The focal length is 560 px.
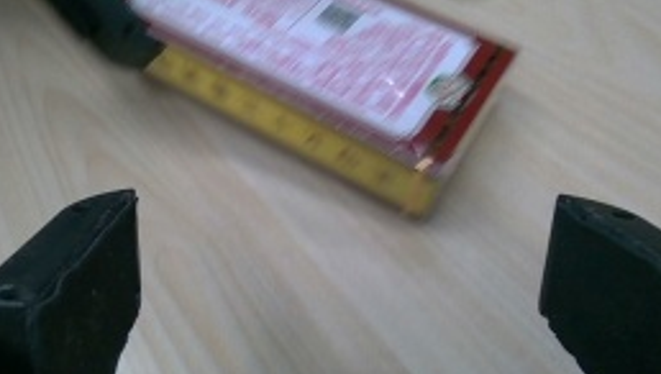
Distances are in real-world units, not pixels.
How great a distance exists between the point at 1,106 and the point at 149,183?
82mm

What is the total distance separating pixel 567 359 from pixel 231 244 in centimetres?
9.7

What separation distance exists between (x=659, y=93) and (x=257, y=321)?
15.1cm

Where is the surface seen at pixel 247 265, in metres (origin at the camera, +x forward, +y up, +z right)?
(0.166, -0.023, -0.025)

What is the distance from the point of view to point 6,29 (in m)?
0.241

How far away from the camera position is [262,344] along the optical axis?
15.3 cm

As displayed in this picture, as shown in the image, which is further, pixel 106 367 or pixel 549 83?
pixel 549 83

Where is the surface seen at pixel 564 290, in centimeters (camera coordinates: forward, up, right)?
(9.3, -1.7, 3.8)

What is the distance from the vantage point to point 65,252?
0.233 feet

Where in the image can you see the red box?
(318, 55)

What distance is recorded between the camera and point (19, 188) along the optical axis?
0.621 ft

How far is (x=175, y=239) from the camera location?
17.3 cm

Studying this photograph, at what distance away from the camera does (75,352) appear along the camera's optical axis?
0.223 ft

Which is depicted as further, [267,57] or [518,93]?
[518,93]

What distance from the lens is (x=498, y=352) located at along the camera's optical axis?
0.148m

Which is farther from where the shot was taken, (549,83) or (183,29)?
(549,83)

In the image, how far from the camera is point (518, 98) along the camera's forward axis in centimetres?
19.5

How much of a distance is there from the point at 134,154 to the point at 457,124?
111 millimetres
